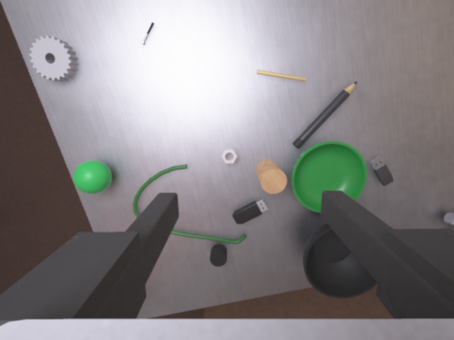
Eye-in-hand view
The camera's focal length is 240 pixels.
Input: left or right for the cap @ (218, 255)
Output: Pretty sure it's left.
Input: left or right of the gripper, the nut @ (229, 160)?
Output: That's left.
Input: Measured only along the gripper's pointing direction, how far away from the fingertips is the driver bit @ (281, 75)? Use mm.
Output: The driver bit @ (281, 75): 147 millimeters.
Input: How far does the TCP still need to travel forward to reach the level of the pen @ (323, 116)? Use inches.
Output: About 5.5 inches.
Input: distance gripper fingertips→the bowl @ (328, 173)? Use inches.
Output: Looks like 7.1 inches.
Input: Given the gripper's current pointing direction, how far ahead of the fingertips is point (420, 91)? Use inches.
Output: Close to 5.9 inches.
